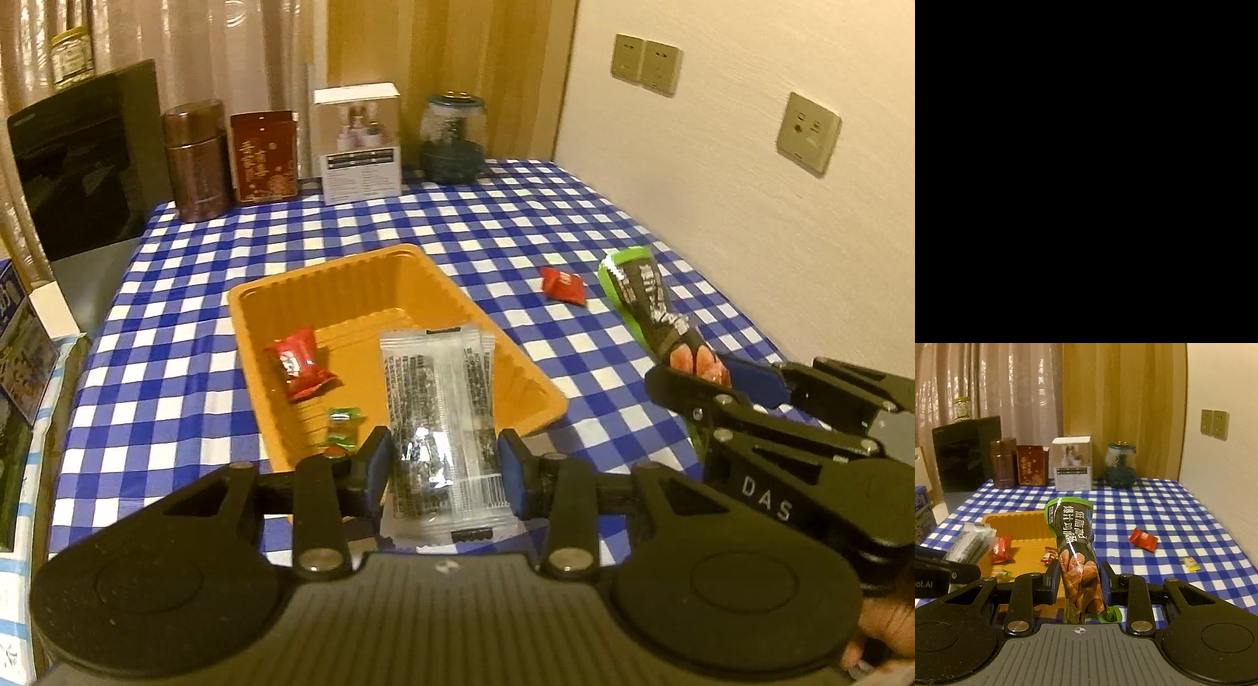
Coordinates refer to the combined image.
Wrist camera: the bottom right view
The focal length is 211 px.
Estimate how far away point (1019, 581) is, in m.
0.086
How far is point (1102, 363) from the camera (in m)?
0.658
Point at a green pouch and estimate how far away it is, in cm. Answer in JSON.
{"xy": [1077, 554], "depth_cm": 13.7}
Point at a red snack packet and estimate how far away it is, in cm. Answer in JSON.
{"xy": [1144, 539], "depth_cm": 46.1}
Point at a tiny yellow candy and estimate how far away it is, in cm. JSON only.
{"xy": [1190, 564], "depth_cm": 39.2}
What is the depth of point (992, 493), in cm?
75.7
